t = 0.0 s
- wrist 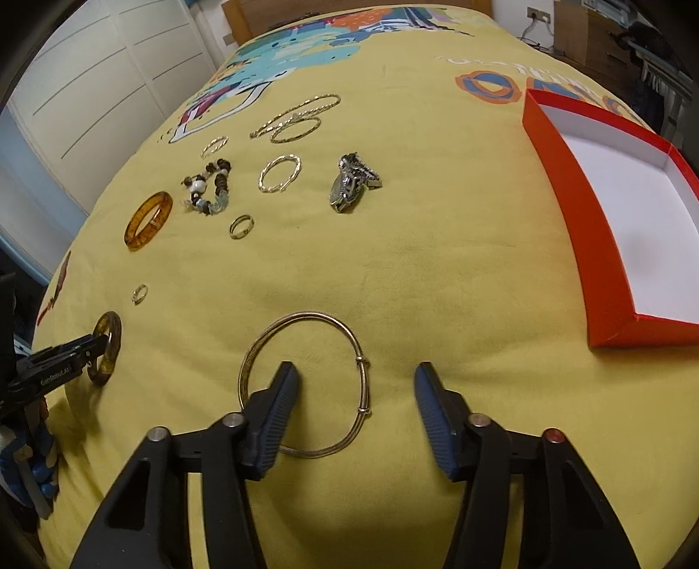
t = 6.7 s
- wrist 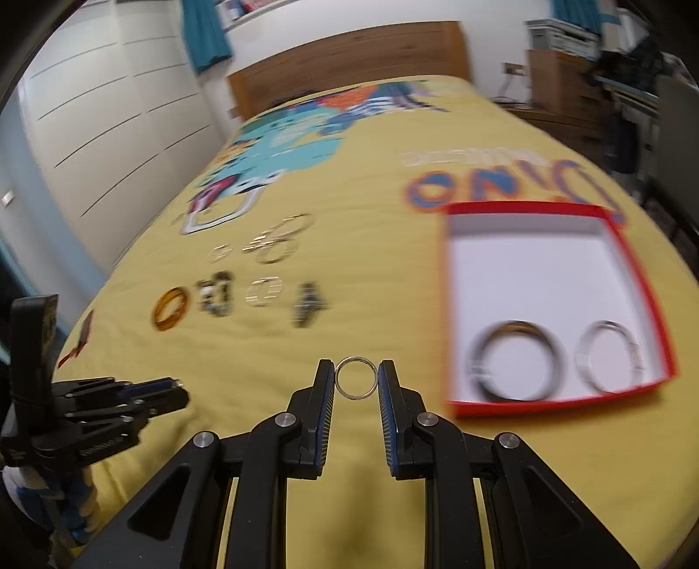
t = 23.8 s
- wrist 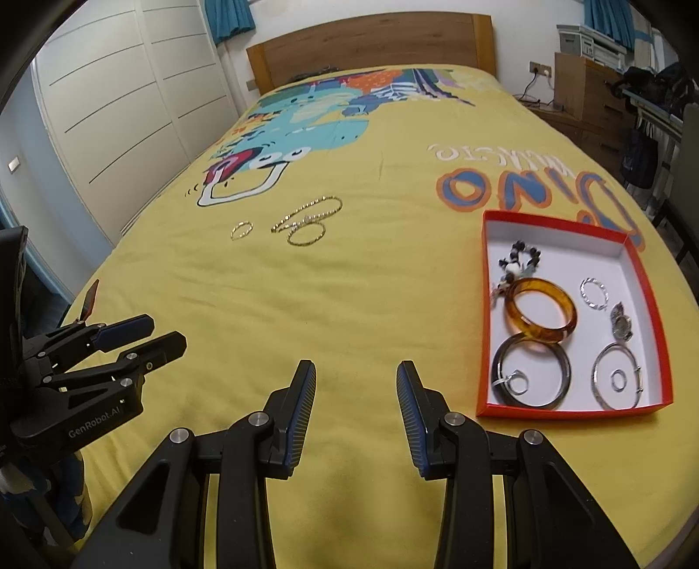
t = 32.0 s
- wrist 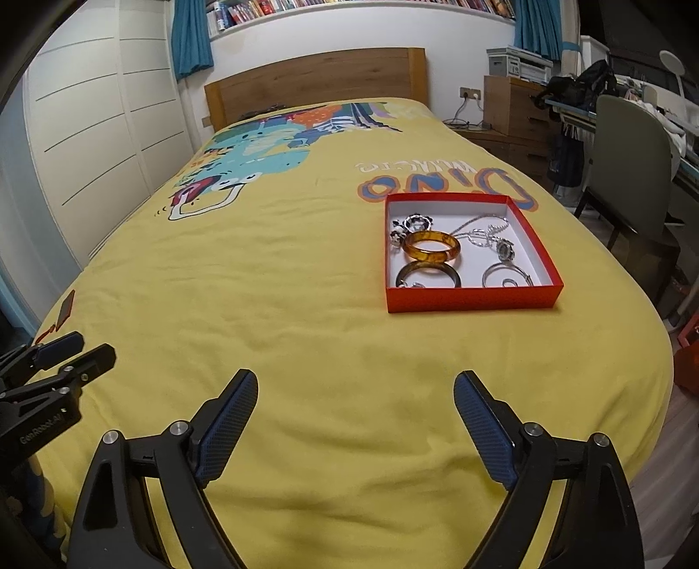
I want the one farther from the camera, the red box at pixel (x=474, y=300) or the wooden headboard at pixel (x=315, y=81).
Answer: wooden headboard
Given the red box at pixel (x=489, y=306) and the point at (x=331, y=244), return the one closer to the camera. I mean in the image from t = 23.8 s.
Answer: red box at pixel (x=489, y=306)
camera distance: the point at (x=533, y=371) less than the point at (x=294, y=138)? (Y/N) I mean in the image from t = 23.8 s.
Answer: Y
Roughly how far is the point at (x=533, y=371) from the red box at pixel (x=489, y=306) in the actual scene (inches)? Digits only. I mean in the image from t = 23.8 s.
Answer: 2.8
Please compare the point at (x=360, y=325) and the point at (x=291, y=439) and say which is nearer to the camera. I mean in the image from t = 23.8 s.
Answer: point at (x=291, y=439)
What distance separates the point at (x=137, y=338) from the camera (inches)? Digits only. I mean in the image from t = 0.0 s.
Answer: 6.2
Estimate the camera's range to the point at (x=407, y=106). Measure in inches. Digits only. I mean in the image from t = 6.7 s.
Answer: 34.1
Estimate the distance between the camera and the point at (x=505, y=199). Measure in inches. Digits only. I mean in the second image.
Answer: 12.1
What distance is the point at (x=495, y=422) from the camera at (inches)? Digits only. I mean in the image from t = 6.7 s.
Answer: 6.0
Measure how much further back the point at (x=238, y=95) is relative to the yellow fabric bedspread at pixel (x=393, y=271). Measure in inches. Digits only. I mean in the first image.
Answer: 9.4
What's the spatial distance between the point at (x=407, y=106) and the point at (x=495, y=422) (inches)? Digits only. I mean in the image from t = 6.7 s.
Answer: 44.0
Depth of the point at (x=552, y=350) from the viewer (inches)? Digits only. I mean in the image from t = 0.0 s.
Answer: 3.8
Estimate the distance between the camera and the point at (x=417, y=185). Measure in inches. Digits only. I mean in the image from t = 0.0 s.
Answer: 6.0
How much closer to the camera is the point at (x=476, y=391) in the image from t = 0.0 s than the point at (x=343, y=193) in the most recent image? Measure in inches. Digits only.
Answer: 15.4
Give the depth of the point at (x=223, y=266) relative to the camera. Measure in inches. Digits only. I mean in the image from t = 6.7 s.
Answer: 14.3
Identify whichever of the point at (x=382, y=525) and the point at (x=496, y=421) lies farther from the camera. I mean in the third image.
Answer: point at (x=496, y=421)
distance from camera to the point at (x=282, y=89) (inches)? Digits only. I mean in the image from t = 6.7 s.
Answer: 53.1
